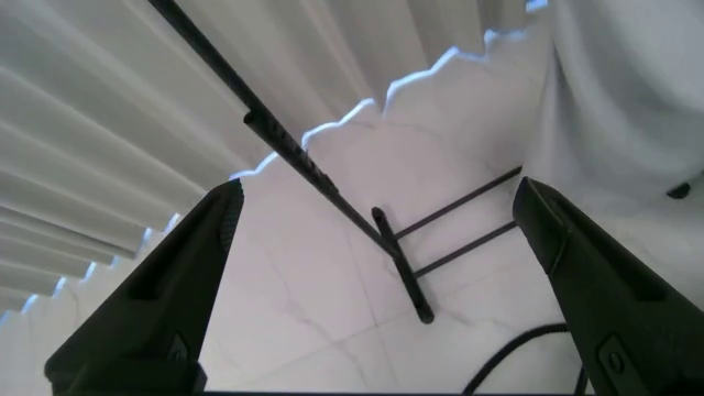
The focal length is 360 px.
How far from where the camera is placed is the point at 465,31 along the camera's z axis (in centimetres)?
127.3

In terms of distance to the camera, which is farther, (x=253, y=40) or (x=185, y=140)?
(x=185, y=140)

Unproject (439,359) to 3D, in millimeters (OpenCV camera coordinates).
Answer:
(241, 429, 953)

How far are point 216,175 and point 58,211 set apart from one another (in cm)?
58.6

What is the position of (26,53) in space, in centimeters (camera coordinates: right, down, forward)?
(-84.3, -38.1, 92.7)

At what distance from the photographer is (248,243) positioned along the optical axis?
139.6 cm

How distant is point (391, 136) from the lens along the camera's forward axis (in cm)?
134.7

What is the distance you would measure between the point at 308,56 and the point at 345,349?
3.116 feet

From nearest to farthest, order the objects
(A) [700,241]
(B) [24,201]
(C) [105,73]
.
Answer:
(A) [700,241] < (C) [105,73] < (B) [24,201]

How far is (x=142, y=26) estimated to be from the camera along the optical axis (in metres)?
0.961

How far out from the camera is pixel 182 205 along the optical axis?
152.8 centimetres

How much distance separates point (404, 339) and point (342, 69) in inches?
36.64

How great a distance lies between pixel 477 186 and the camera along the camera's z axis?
1.121m

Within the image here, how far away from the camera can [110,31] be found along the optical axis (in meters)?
0.950

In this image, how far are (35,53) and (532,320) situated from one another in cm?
147.2

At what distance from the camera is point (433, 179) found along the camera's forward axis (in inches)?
47.07

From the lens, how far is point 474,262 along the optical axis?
103.0cm

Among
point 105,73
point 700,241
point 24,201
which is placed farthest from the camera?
point 24,201

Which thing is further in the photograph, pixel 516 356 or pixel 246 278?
pixel 246 278

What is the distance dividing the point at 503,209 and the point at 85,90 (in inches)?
50.62

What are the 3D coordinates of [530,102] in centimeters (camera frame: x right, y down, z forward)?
(60.1, -31.9, 117.8)

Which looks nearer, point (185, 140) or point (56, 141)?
point (56, 141)

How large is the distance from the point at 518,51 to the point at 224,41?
1.016 m
